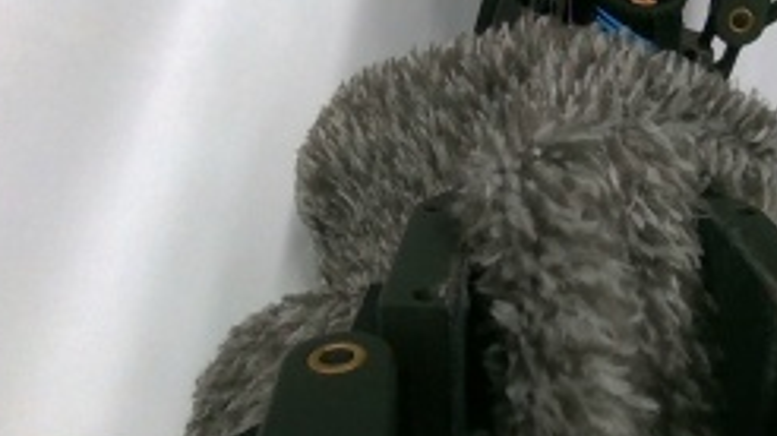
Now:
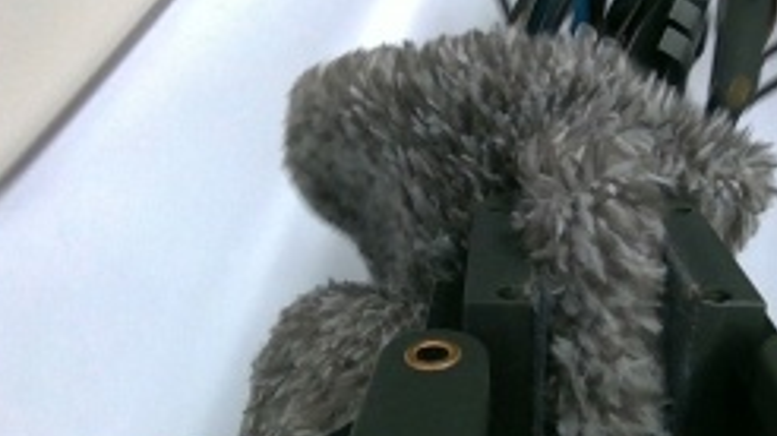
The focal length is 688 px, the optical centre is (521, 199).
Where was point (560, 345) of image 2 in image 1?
moved
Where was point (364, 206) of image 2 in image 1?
moved
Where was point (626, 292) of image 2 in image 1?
moved
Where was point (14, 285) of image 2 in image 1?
out of view
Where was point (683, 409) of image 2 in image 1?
on the gripper
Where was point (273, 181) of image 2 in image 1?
[40, 314]
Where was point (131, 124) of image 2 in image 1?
out of view
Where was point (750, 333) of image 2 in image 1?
on the gripper
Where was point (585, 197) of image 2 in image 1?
moved
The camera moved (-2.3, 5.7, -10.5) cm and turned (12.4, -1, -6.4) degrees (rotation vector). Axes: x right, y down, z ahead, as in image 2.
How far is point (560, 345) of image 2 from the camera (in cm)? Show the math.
Match in image 1: it moved, so can't triangulate
Estimated depth ≈ 8.0 cm
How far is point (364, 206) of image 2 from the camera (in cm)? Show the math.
Match in image 1: it moved, so can't triangulate
Estimated depth ≈ 11.4 cm
